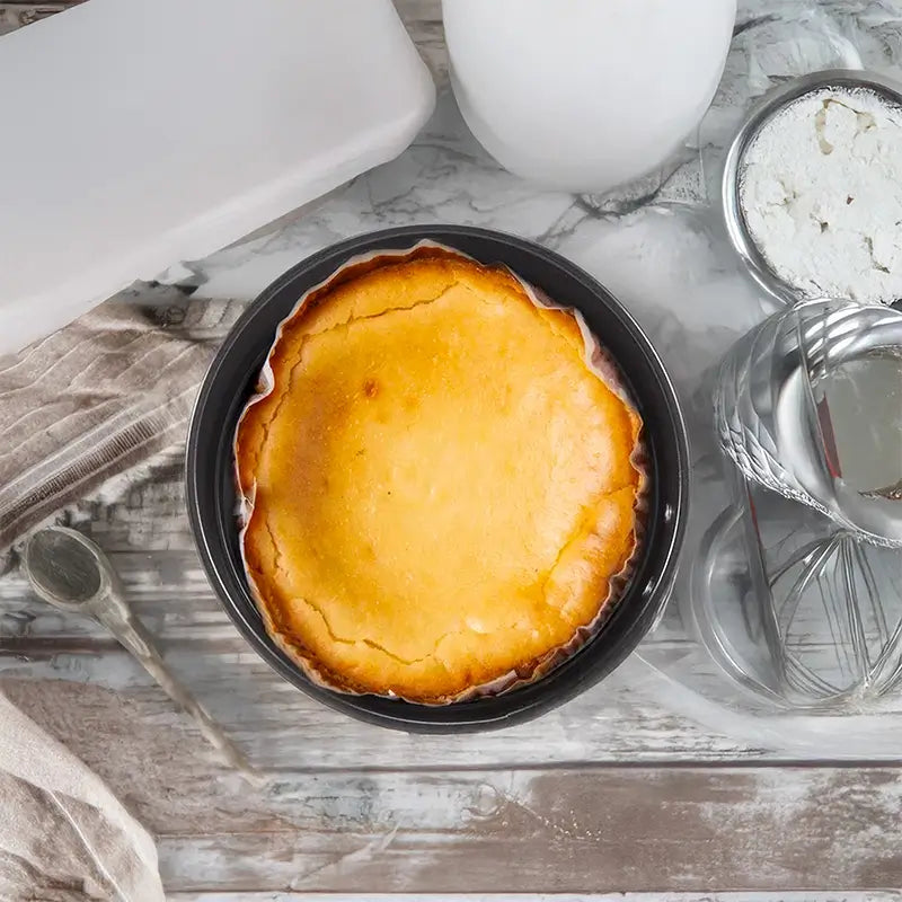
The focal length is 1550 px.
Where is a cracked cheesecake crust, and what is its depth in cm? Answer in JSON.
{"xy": [434, 482], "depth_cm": 64.0}
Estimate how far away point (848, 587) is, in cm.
72.7
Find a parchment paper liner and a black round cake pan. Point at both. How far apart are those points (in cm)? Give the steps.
Parchment paper liner: at (638, 463), depth: about 63.5 cm
Black round cake pan: at (655, 433), depth: about 66.4 cm
Offset in the image plane: about 1.7 cm
Depth offset = 66.4 - 63.5 = 2.9 cm
Distance = sqrt(offset in the image plane^2 + depth offset^2) = sqrt(1.7^2 + 2.9^2) = 3.4 cm
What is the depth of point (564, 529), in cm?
63.1
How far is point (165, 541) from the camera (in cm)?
75.7
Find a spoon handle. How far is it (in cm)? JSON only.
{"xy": [167, 680], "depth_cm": 75.0}
